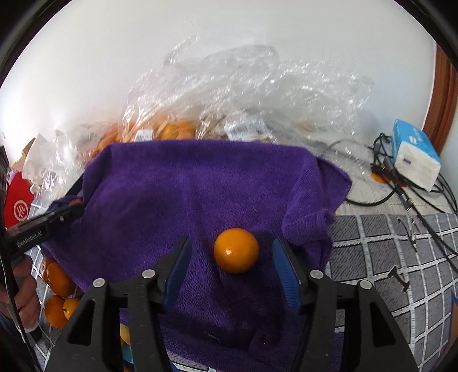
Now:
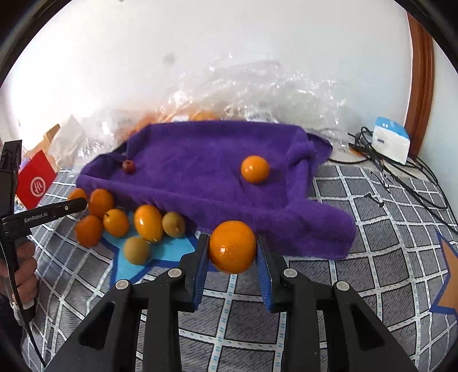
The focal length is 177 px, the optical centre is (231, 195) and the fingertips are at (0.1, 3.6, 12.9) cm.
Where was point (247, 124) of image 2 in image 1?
[229, 146]
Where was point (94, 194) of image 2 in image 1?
[49, 269]
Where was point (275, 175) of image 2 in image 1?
[267, 250]
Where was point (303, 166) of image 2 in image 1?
[312, 251]
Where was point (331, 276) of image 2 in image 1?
out of view
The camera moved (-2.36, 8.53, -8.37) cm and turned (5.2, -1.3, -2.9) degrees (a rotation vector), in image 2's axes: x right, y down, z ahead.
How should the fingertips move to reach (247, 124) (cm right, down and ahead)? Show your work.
Same point in image 1: (229, 146)
Lens distortion: too large to triangulate
Depth by eye ~ 29.4 cm
Right of the camera ~ 2.7 cm
Down from the camera ~ -12.4 cm
Offset = (right, down, depth) - fingertips = (2.7, -12.4, 29.4) - (0.1, 3.6, 12.9) = (2.6, -16.0, 16.5) cm
If I closed now, would that point be between the fingertips? no
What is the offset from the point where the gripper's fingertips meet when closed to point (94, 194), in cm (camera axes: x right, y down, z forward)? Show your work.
Same point in image 1: (49, 269)
Lens distortion: too large to triangulate
Depth by eye ~ 18.0 cm
Right of the camera ~ -18.1 cm
Down from the camera ~ -0.1 cm
Offset = (right, down, depth) - fingertips = (-18.1, -0.1, 18.0) - (0.1, 3.6, 12.9) = (-18.2, -3.7, 5.1) cm
If I closed now, would that point be between the fingertips? no
